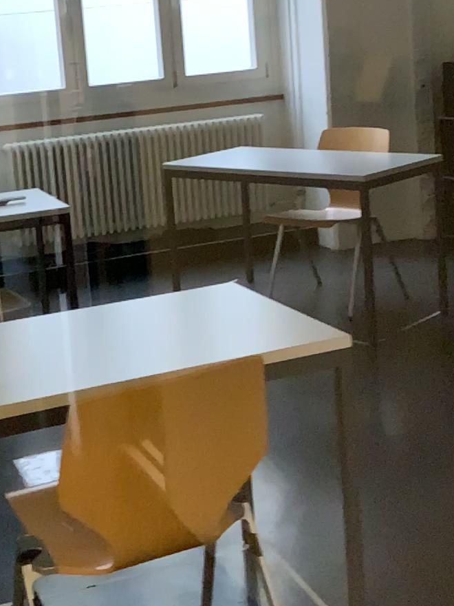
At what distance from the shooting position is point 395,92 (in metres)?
1.77

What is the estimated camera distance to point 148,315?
8.83 ft

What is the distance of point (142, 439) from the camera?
2020mm

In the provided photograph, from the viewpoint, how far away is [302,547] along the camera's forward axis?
2412 millimetres

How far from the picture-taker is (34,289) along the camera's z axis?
473cm

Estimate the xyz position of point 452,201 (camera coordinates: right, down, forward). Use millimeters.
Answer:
(337, -154, 1686)

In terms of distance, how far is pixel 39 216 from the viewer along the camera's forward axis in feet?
14.4

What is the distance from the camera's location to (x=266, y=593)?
107 inches

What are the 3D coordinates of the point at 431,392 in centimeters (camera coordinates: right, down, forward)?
(33, 14, 184)

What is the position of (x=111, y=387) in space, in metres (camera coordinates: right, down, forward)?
(-0.21, 0.15, 2.00)

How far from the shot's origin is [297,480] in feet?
7.76

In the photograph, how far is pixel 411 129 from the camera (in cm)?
175
